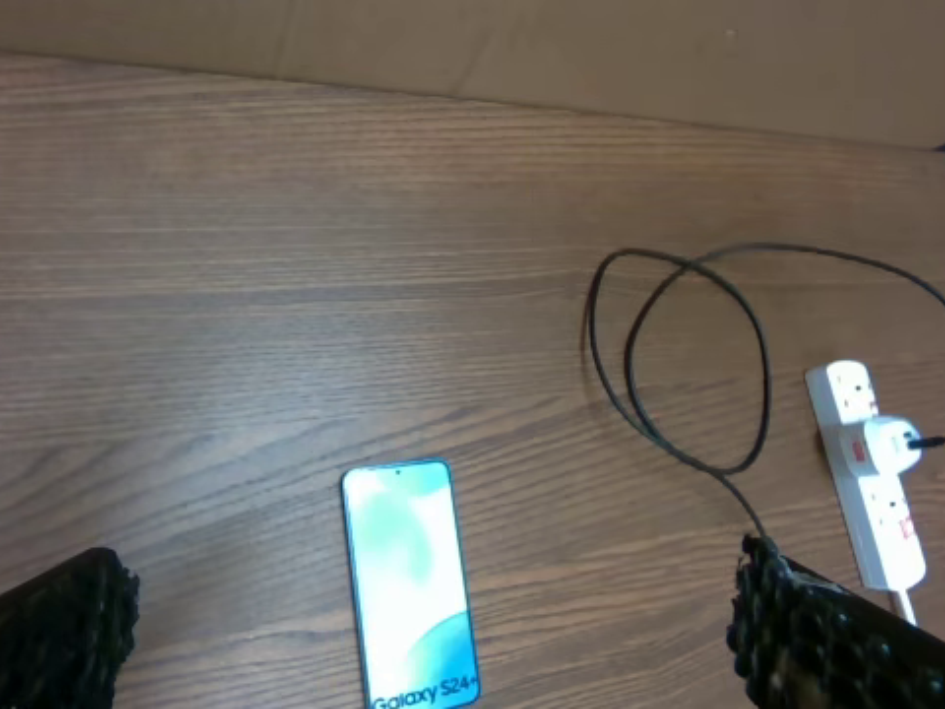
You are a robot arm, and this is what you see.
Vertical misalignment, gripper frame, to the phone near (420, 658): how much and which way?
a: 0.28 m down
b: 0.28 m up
a
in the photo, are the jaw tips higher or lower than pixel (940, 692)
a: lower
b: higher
b
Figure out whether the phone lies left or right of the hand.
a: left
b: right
a
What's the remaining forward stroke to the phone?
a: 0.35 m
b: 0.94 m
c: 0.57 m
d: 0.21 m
d
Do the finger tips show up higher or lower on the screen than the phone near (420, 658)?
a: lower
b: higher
b
